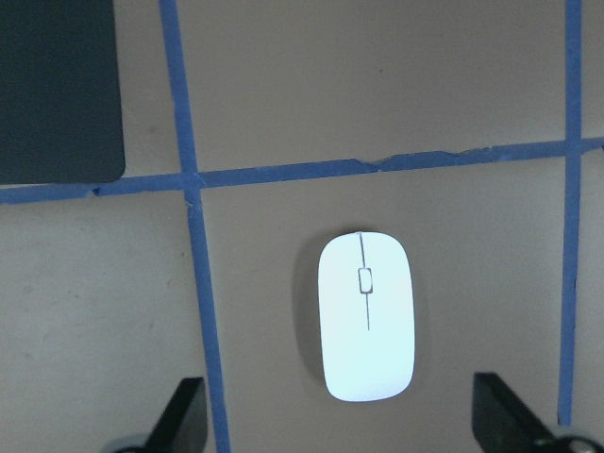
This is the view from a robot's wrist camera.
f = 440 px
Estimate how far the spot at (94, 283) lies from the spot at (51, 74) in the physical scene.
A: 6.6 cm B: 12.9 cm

B

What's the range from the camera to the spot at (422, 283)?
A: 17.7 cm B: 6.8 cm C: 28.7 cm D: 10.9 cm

C

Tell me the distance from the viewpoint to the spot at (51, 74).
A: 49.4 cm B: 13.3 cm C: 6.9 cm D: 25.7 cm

D

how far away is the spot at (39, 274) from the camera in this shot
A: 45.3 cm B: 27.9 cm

B

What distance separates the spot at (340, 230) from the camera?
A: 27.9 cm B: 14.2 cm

A

